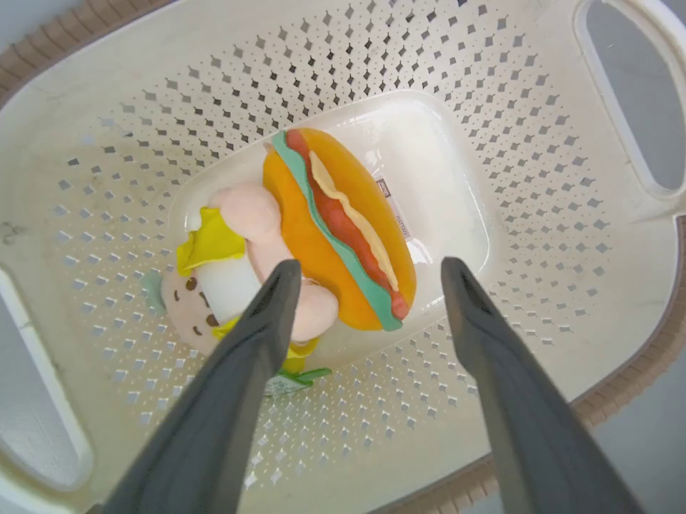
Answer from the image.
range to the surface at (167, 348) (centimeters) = 22.5
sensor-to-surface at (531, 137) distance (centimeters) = 21.1
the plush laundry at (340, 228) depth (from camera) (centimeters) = 19.8
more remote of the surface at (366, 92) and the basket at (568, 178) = surface at (366, 92)
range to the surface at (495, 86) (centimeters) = 21.7
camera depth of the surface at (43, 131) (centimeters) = 16.5
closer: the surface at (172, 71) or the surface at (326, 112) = surface at (172, 71)
